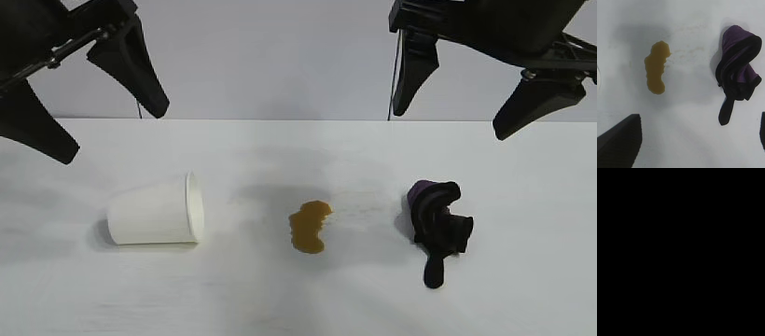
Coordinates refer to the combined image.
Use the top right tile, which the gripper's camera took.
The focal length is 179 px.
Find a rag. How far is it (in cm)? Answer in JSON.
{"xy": [736, 75], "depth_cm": 23.5}
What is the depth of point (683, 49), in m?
0.287
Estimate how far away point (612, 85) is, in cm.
32.1
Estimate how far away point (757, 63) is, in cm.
26.0
